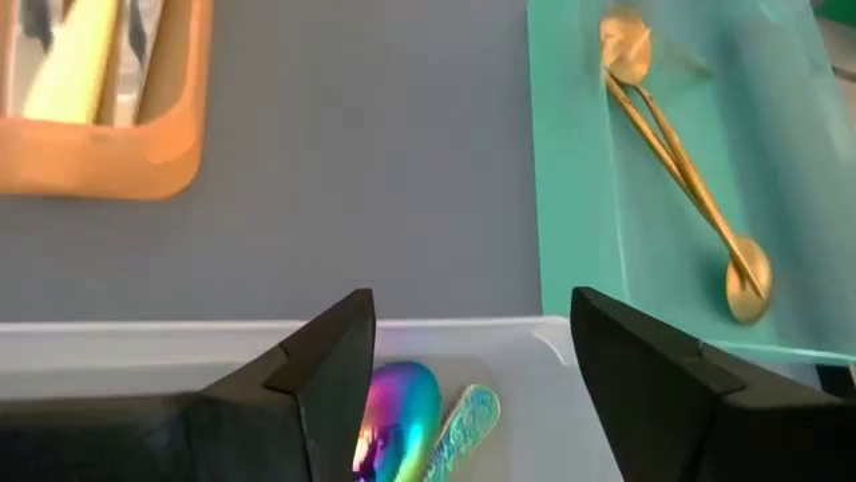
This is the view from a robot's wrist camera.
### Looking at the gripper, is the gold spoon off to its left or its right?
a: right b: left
a

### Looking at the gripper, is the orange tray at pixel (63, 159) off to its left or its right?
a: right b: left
b

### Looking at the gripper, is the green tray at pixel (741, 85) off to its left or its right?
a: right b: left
a

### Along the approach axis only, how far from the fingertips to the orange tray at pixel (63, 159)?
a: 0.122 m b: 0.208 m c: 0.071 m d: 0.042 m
d

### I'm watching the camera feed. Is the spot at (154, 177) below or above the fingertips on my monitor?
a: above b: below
a

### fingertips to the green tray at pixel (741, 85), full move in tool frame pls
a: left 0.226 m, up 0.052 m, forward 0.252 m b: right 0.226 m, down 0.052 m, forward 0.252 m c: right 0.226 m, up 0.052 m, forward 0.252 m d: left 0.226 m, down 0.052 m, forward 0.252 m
c

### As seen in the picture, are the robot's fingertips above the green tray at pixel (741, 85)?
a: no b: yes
a

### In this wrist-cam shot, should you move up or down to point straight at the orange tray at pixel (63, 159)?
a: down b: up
b

